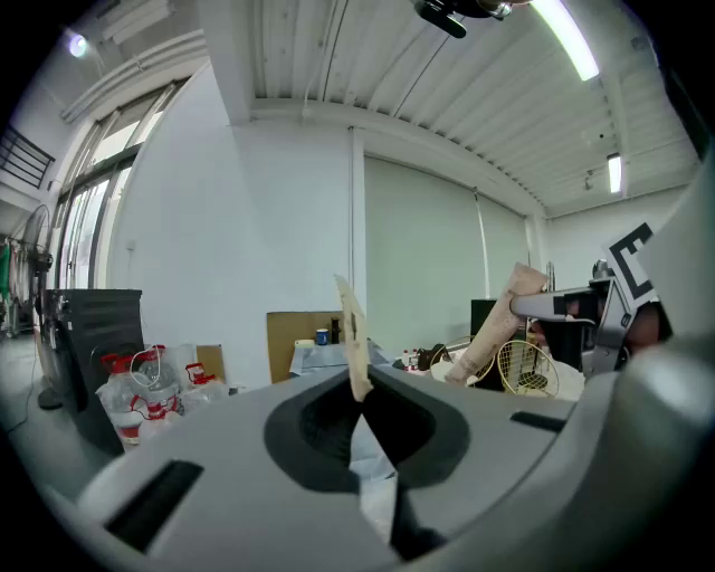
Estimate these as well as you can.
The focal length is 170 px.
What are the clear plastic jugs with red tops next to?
They are on the floor next to a large dark grey panel-like object.
From where this photo was taken, how far away is the spot located at (321,336), in centimeters? Number only.
99.3
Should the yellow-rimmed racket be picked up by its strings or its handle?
Handle
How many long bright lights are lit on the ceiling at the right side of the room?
Two lights
